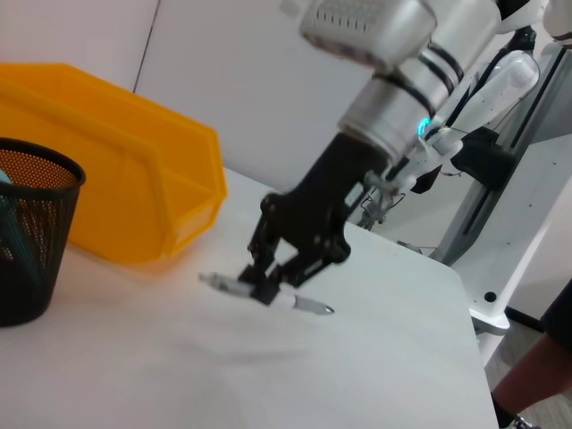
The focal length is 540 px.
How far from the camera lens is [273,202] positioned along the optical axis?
1.397 feet

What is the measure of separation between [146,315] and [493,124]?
199.2 centimetres

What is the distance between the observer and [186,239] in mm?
505

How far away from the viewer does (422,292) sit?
72.0 centimetres

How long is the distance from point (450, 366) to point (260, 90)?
0.52 meters

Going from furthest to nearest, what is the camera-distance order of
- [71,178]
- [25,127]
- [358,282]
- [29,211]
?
[358,282]
[25,127]
[71,178]
[29,211]

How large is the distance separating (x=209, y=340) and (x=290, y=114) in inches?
20.20

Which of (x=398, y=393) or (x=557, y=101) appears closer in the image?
(x=398, y=393)

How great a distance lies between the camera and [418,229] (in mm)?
3172

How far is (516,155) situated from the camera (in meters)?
2.08

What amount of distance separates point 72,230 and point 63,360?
0.516 feet

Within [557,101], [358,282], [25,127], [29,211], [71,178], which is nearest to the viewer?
[29,211]

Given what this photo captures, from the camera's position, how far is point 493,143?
2127 millimetres

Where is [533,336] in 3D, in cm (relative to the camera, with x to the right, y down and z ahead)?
(145.8, 69.1, 317.4)

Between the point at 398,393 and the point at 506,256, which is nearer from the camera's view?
the point at 398,393

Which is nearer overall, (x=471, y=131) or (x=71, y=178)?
(x=71, y=178)

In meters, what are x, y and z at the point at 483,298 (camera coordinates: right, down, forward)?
(0.820, 0.327, 2.210)

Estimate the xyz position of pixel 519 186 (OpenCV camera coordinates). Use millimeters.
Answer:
(897, -115, 2060)

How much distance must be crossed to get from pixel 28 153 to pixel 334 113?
1.802 ft

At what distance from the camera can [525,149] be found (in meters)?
2.05

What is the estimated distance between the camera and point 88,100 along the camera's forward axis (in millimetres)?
577

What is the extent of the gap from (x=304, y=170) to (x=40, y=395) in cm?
63.1

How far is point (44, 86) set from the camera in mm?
554
